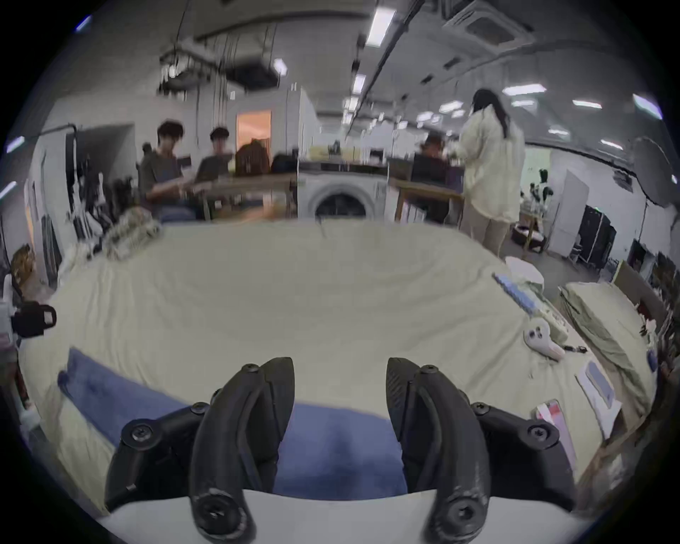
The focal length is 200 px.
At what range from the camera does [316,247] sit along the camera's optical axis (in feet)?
2.084

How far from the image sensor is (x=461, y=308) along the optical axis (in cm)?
40.1

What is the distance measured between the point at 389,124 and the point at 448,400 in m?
8.222

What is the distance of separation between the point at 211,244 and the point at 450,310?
30.56 inches

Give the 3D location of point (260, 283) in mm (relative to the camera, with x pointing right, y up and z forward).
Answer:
(-186, -26, 451)

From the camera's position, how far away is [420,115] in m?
5.749

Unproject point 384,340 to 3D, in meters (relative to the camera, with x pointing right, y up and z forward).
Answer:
(0.076, -0.117, 0.327)

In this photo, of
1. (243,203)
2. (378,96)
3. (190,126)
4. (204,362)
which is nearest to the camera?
(204,362)

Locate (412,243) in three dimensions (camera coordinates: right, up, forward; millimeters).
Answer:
(269, 106, 708)

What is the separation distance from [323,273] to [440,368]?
337mm

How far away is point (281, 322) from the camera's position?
1.154 ft

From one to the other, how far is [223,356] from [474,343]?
0.445 meters

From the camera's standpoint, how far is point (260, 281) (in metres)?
0.457

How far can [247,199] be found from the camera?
1.792 meters

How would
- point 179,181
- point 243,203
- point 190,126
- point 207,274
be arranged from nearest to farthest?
1. point 207,274
2. point 179,181
3. point 243,203
4. point 190,126

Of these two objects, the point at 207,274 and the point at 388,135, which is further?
the point at 388,135

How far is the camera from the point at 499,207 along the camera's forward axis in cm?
90.9

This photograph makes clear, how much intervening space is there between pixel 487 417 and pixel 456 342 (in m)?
0.317

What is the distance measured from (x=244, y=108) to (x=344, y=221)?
625.4 cm

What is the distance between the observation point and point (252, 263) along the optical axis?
529 millimetres

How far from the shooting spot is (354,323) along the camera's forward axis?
360 millimetres

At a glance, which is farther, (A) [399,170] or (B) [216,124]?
(B) [216,124]

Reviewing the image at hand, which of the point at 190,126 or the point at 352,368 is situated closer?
the point at 352,368
